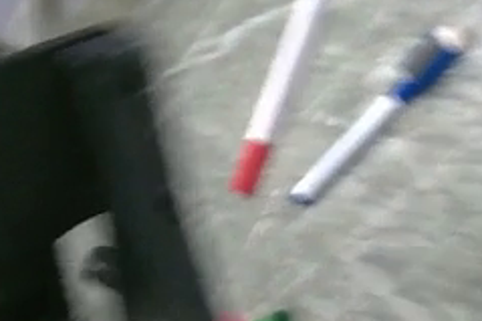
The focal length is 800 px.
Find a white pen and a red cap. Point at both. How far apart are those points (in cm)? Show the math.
White pen: pixel (432, 57), depth ≈ 34.9 cm
Red cap: pixel (253, 156), depth ≈ 43.8 cm
Difference in the image plane ≈ 7.9 cm
Depth difference = 43.8 − 34.9 = 8.9 cm
Total distance = √(difference in the image plane² + depth difference²) = √(7.9² + 8.9²) = 11.9 cm
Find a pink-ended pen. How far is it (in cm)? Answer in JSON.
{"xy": [307, 11], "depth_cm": 42.6}
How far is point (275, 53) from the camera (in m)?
0.455
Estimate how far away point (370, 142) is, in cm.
38.2
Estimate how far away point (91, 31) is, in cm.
20.0
